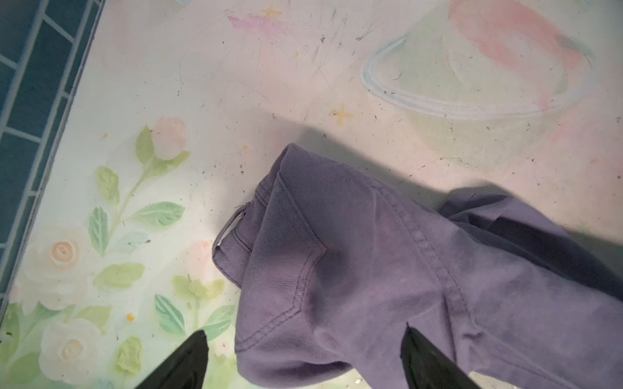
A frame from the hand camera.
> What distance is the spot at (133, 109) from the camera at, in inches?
About 9.4 inches from the camera.
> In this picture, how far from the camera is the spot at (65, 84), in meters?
Around 0.277 meters.
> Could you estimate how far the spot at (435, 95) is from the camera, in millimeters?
246 millimeters.
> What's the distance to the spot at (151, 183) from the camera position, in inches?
Around 9.3 inches.
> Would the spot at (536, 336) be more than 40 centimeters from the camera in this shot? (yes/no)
no
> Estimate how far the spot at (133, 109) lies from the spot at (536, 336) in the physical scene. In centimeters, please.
Somewhere around 44.3 centimeters.
